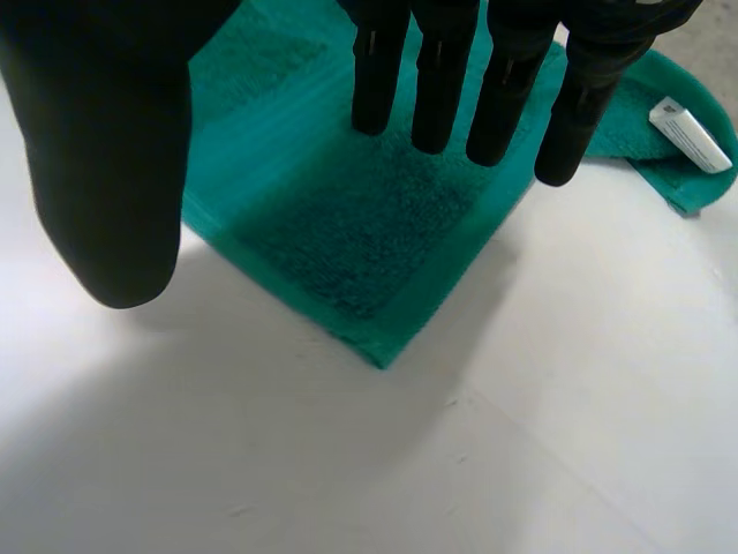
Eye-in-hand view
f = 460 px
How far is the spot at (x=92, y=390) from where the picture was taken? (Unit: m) 0.105 meters
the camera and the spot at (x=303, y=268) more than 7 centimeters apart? yes
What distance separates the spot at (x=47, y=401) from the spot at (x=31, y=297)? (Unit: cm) 2.8 centimeters
